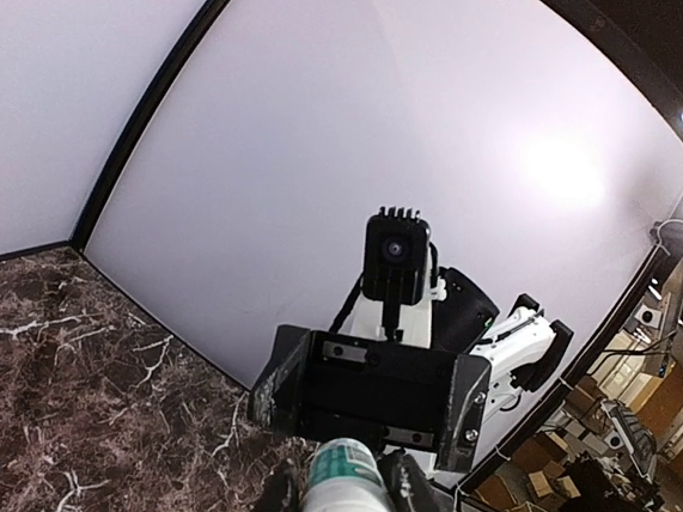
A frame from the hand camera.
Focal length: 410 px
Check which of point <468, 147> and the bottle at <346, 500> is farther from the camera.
Point <468, 147>
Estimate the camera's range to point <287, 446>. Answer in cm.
65.4 centimetres
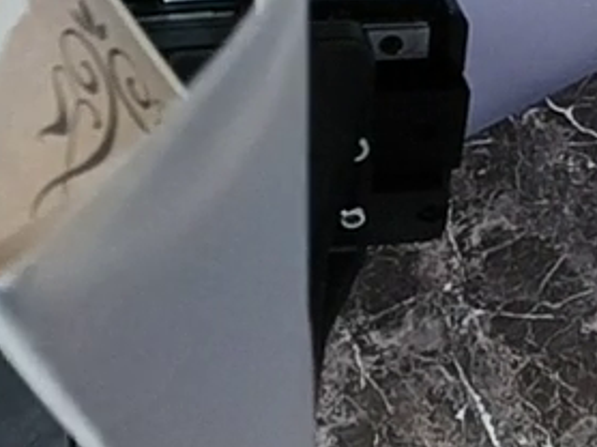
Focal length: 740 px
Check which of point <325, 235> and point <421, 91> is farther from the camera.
Point <421, 91>
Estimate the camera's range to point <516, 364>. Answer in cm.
48.2 centimetres
